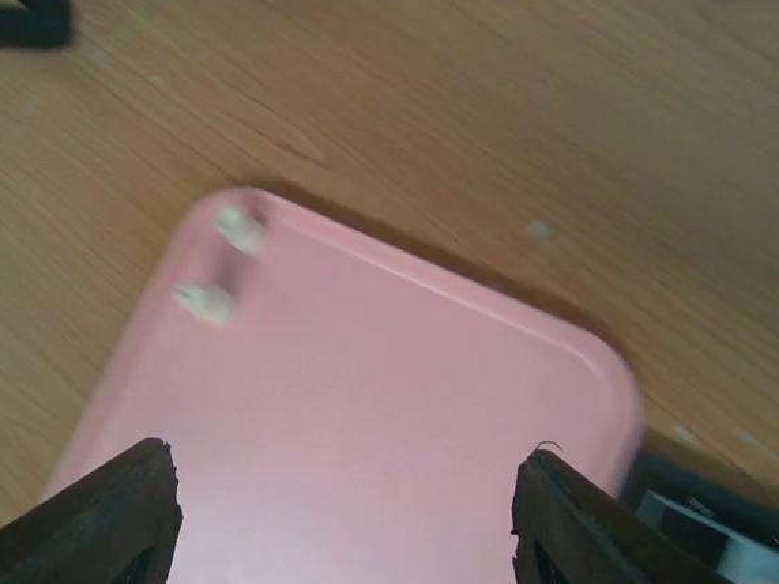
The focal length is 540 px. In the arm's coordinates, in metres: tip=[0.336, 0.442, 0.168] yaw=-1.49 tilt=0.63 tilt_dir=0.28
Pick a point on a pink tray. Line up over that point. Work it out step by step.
Pink tray: at (350, 426)
Spot straight below the gripper: (400, 417)
Error right in the picture ≈ -0.022 m
Error up in the picture ≈ -0.004 m
Picture right, in the arm's axes = (cos(yaw), sin(yaw)) = (cos(-1.49), sin(-1.49)) = (0.081, -0.997)
Picture up, in the arm's axes = (-sin(yaw), cos(yaw)) = (0.997, 0.081)
Move = error right · picture right + error up · picture up = -0.022 · (0.081, -0.997) + (-0.004) · (0.997, 0.081) = (-0.006, 0.022) m
New position = tip + move = (0.336, 0.442) + (-0.006, 0.022) = (0.330, 0.464) m
Length of the move = √((-0.006)² + 0.022²) = 0.023 m
Already lined up (within 0.02 m)? 0.023 ≥ 0.02, so no
